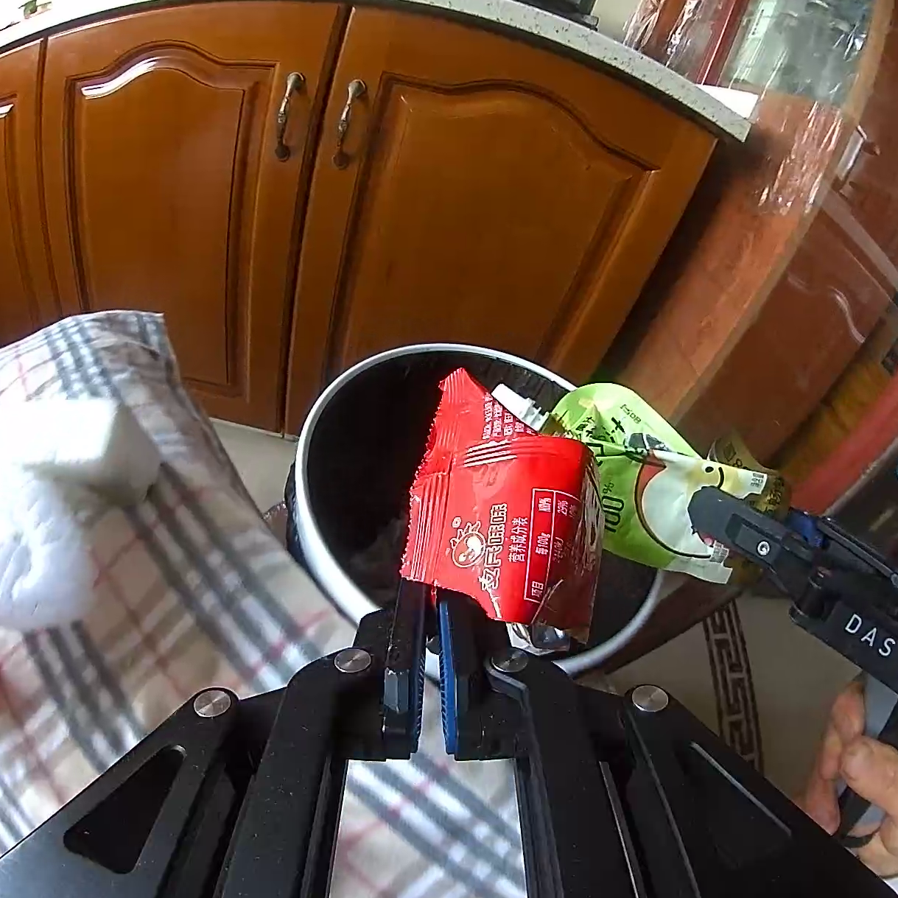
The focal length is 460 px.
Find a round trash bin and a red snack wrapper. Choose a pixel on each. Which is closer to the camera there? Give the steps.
Round trash bin: pixel (364, 434), depth ≈ 28.1 cm
Red snack wrapper: pixel (507, 520), depth ≈ 9.7 cm
Comparison: 9.7 < 28.1
Closer to the camera: red snack wrapper
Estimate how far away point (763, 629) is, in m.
0.861
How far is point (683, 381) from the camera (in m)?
0.541
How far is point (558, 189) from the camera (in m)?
0.460
